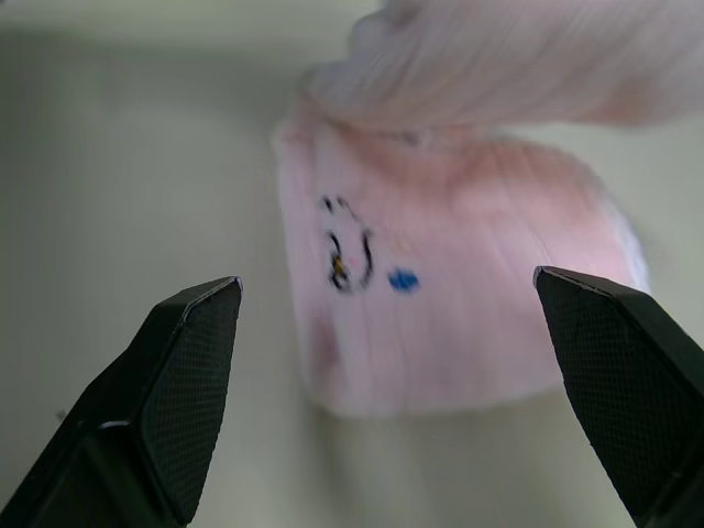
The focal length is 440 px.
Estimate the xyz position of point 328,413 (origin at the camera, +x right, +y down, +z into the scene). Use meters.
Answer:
(-0.006, 0.048, 0.141)

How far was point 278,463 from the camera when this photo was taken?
0.13 m

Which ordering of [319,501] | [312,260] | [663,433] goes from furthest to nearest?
[312,260] > [319,501] > [663,433]

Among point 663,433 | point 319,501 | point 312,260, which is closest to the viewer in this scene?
point 663,433

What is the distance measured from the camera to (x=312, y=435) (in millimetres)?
136

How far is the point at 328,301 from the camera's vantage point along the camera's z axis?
164 mm

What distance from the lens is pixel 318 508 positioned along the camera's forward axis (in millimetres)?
123

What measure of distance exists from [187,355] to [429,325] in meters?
0.11

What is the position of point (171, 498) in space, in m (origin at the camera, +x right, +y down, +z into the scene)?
(-0.026, 0.034, 0.063)

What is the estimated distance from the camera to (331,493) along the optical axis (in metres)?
0.13

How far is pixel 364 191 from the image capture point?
0.640 feet

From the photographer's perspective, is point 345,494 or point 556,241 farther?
point 556,241

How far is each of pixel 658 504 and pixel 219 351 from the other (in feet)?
0.25

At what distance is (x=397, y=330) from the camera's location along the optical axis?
159mm

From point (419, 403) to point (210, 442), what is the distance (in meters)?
0.09

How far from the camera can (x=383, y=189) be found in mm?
197

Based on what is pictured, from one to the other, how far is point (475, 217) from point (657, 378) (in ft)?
0.45

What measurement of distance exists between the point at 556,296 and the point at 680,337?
3.0 centimetres

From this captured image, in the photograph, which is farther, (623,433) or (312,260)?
(312,260)

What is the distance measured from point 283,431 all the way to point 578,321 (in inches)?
3.58

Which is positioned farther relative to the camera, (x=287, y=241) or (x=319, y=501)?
(x=287, y=241)

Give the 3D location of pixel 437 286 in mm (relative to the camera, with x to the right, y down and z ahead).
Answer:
(35, 9, 171)

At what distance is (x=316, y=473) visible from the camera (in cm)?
12.9
